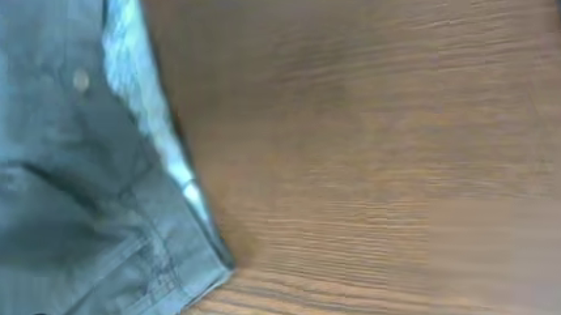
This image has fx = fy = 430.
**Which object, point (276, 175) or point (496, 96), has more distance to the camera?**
Point (276, 175)

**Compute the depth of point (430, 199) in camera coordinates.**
27.4 cm

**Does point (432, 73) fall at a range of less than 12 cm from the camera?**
No

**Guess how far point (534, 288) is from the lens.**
24.4 cm

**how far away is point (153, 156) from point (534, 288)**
28.8 cm

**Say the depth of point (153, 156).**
35.9 cm

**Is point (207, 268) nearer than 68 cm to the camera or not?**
Yes

